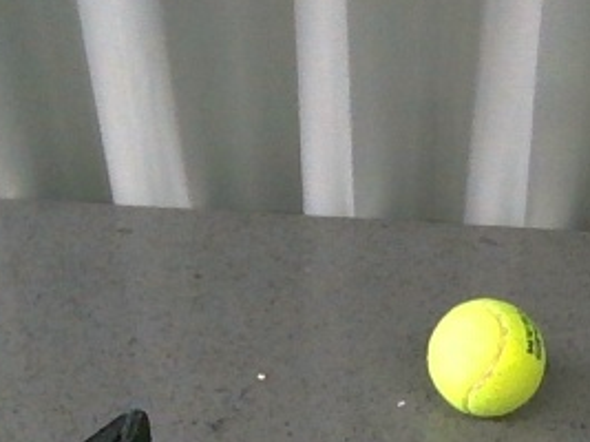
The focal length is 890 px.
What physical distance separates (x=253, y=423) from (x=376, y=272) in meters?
0.179

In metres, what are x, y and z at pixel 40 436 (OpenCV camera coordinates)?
(-0.137, 0.118, 0.500)

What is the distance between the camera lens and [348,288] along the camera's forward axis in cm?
62.2

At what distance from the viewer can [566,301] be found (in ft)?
1.970

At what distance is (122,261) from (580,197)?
358 millimetres

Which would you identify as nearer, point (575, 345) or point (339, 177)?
point (575, 345)

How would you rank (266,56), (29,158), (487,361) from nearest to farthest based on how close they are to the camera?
(487,361), (266,56), (29,158)

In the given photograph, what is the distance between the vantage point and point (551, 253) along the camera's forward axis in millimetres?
661

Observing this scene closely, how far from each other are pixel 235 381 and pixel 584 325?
234mm

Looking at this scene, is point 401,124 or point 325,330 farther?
point 401,124

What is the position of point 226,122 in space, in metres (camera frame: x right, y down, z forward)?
(-0.052, -0.077, 0.720)

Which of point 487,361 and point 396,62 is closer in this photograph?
point 487,361

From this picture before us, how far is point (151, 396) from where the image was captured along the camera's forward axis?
1.727 feet

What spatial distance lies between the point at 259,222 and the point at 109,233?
11.4 centimetres

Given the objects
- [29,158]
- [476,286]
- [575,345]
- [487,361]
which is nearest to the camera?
[487,361]

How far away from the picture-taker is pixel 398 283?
0.626 metres

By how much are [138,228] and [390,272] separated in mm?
204

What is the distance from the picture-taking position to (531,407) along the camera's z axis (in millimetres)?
501

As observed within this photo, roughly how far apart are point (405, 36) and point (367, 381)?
0.863 feet

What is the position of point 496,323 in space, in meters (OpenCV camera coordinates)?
(0.111, 0.057, 0.477)

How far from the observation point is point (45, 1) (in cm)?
69.2

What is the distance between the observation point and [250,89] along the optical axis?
2.307 ft

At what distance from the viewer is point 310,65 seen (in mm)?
656
